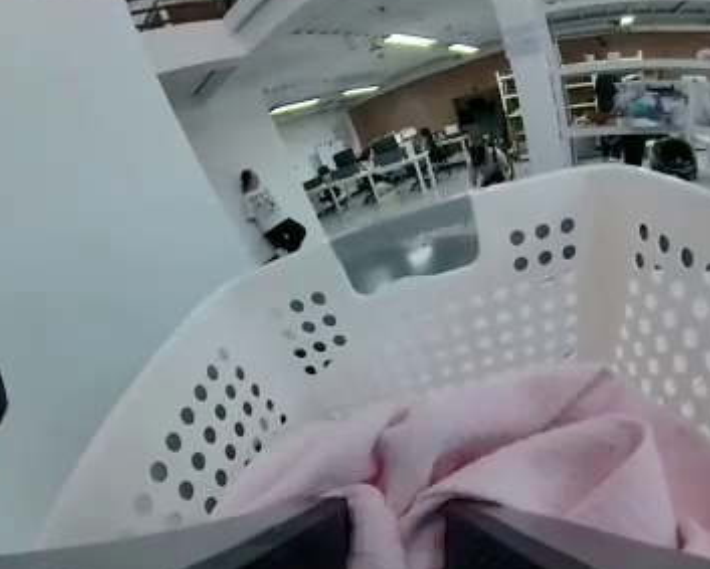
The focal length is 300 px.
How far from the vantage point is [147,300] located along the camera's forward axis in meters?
0.963

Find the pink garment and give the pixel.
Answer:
(562, 445)

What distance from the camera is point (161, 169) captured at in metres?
1.061

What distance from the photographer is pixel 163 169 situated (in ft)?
3.504

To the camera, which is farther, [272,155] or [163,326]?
[272,155]

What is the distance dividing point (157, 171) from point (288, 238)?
3233mm

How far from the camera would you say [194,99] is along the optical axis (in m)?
3.652

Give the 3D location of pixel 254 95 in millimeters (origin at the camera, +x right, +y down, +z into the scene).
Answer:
(-1531, -2857, 4325)

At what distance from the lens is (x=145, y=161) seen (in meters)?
1.011

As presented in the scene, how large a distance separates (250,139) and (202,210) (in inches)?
145.31

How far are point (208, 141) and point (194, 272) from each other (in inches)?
139.34

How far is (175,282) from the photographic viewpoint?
1056mm

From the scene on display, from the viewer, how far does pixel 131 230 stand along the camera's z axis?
952mm

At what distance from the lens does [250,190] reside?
4026 mm

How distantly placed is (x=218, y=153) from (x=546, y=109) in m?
3.796

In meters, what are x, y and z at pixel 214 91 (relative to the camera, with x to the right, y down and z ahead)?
(-1.852, -2.557, 3.669)

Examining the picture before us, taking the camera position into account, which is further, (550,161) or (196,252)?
(550,161)
